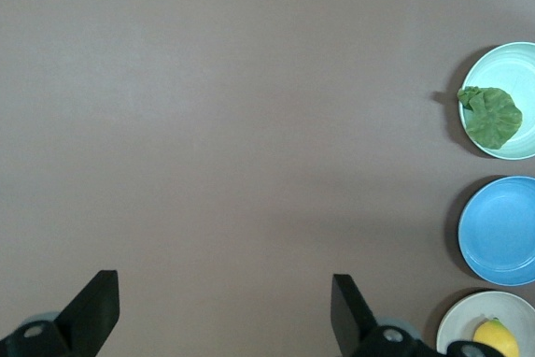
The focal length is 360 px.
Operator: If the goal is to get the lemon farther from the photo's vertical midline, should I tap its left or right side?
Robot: Left
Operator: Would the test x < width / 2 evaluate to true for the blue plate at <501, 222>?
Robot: No
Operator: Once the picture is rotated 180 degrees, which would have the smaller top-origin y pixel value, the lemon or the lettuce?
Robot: The lemon
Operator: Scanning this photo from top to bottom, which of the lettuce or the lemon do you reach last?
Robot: The lemon
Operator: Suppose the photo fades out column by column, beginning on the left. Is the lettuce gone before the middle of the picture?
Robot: No
